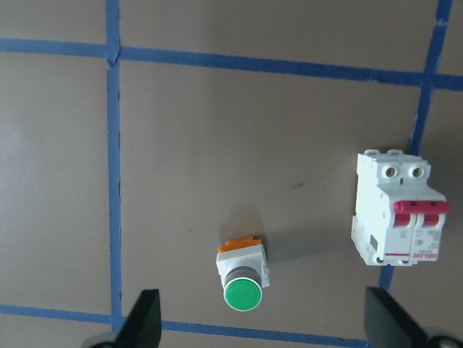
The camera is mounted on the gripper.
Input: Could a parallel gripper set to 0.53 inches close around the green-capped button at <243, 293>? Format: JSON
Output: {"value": false}
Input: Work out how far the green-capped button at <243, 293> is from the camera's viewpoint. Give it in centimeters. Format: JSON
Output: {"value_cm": 23.0}
